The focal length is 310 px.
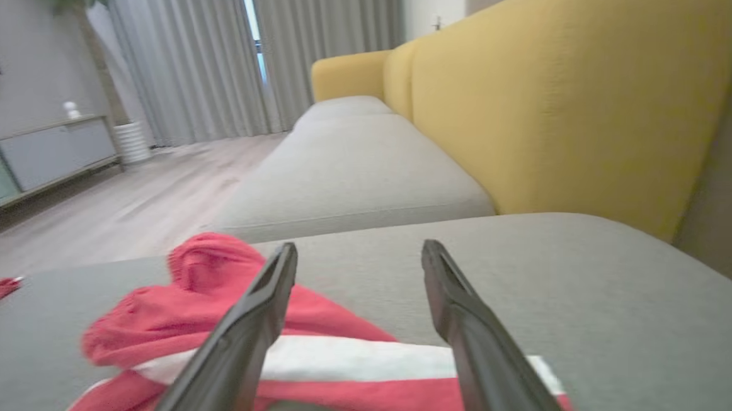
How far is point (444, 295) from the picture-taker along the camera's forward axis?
0.085 metres

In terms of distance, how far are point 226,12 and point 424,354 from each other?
3.804m

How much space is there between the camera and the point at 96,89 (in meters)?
2.782

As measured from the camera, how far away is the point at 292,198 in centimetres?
60.5

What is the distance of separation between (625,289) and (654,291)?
2.4 centimetres

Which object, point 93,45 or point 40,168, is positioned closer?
point 40,168

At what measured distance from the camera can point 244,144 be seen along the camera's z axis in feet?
10.117

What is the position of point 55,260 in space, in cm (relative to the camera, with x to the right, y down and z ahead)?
(-132.9, 23.1, 123.1)

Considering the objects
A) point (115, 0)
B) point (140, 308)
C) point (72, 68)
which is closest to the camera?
point (140, 308)

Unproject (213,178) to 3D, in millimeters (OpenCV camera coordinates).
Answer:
(-1038, -184, 2090)

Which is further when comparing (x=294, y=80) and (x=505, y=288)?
(x=294, y=80)

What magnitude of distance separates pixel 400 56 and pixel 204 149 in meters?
2.265

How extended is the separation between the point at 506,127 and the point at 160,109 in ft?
12.701

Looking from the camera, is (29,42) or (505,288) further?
(29,42)

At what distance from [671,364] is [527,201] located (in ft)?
1.238

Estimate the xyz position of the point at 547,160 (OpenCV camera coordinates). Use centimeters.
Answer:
(28.9, -7.1, 50.8)

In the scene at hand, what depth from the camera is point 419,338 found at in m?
0.227

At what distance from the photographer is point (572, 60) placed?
0.448 meters

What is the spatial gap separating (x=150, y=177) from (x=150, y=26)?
184.5cm

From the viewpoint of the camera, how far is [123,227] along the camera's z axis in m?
1.481

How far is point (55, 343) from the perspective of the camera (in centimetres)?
25.0

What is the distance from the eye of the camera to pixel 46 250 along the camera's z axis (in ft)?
4.376

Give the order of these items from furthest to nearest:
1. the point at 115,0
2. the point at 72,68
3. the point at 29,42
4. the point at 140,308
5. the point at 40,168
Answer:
the point at 115,0 > the point at 72,68 > the point at 29,42 > the point at 40,168 > the point at 140,308
